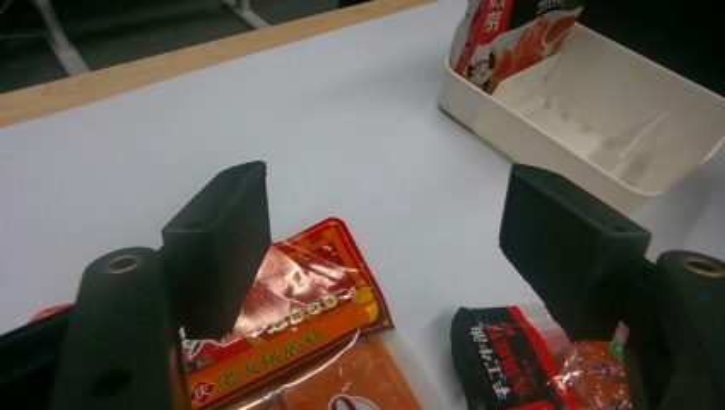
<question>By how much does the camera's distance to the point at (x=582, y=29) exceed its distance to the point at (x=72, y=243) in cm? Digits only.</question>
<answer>14.1</answer>
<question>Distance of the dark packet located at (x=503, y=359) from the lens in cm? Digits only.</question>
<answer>23.3</answer>
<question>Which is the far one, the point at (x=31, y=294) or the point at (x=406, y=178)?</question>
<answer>point at (x=406, y=178)</answer>
